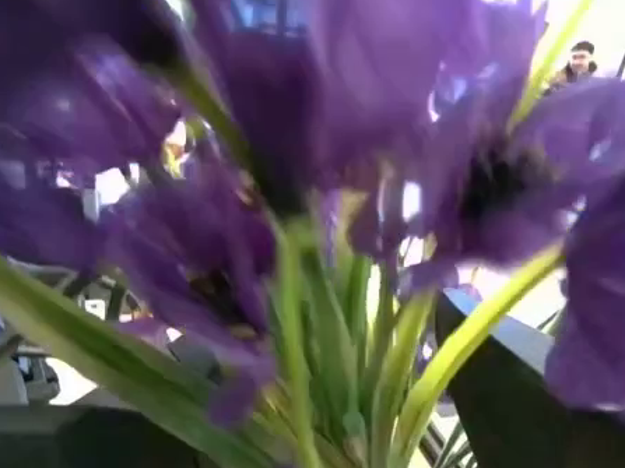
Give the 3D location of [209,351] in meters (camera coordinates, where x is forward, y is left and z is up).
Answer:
(0.073, 0.017, -0.019)

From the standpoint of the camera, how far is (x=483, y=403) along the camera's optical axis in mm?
83

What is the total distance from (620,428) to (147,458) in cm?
5.3

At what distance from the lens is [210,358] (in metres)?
0.071

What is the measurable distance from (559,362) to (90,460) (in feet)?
0.187

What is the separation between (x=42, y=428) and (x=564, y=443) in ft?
0.205

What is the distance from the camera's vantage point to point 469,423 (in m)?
0.089

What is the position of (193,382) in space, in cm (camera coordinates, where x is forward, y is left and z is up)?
(6.4, 1.7, -2.1)

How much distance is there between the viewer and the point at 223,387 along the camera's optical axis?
0.070 meters

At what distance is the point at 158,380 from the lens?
0.207 ft

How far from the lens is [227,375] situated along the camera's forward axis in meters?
0.073

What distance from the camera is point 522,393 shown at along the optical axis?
71mm

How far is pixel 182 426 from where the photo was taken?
0.057m

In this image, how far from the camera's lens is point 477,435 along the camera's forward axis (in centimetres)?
8.6

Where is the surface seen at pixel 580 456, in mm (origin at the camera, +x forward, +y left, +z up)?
(58, -35, -29)
